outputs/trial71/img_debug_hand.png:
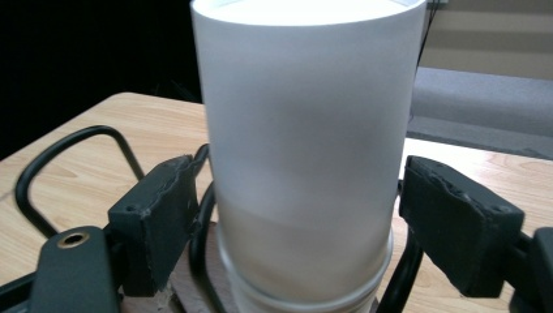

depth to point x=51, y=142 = 39.9 cm
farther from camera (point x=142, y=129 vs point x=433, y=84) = point x=433, y=84
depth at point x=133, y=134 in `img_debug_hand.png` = 40.1 cm
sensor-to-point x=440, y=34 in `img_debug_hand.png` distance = 118.9 cm
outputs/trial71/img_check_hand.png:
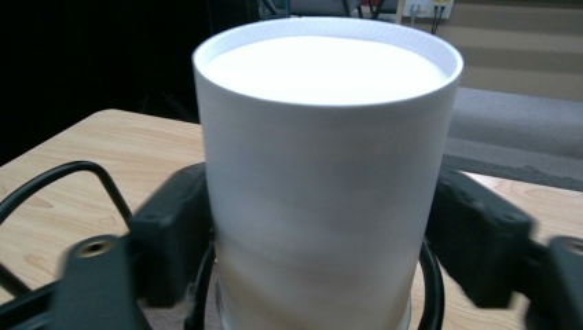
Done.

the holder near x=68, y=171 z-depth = 16.3 cm
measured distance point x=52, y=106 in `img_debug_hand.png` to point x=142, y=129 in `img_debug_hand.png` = 85.3 cm
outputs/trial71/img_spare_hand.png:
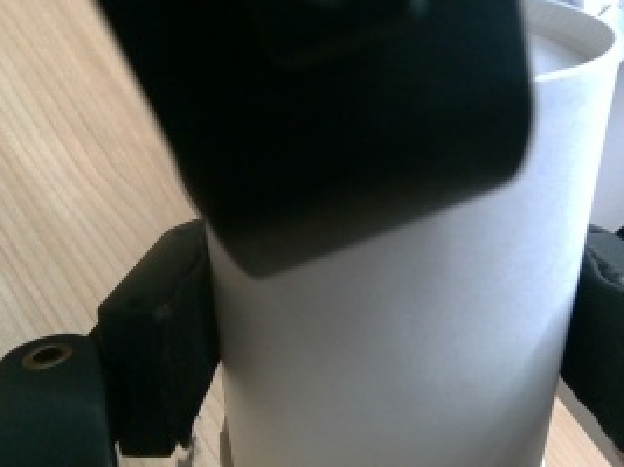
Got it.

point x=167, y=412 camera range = 6.6 cm
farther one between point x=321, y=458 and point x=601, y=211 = point x=601, y=211
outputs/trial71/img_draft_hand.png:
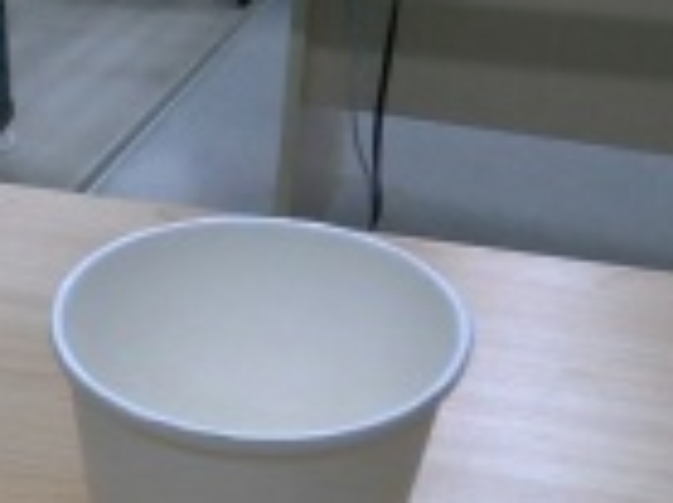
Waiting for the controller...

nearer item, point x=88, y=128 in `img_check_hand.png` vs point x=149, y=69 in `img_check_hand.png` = point x=88, y=128 in `img_check_hand.png`
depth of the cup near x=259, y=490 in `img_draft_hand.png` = 16.1 cm
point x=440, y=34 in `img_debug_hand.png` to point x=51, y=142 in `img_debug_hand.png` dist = 137.7 cm
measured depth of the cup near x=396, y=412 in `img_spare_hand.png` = 6.4 cm
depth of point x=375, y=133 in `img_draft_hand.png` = 151.5 cm
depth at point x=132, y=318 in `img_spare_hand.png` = 6.6 cm
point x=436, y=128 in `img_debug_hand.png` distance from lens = 150.8 cm
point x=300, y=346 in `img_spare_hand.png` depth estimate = 6.3 cm
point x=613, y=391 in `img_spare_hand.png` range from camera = 7.0 cm
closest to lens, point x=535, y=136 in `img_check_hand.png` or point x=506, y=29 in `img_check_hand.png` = point x=506, y=29 in `img_check_hand.png`
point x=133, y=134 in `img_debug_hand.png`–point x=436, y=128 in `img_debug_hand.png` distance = 153.7 cm
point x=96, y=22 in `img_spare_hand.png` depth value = 31.4 cm
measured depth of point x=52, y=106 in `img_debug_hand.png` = 100.1 cm
